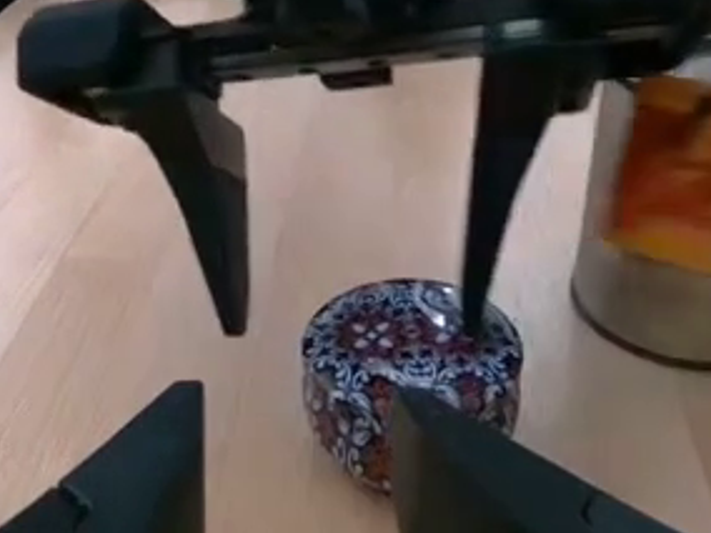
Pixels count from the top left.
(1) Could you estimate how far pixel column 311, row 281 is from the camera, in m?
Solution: 0.328 m, roughly.
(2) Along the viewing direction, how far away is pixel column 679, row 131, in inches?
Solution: About 9.4 in from the camera.
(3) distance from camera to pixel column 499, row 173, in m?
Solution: About 0.233 m.
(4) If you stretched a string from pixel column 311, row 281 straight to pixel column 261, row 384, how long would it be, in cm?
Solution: Around 6.1 cm.
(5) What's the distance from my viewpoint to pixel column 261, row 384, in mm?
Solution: It's roughly 279 mm from the lens.
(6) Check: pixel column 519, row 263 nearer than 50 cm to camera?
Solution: yes
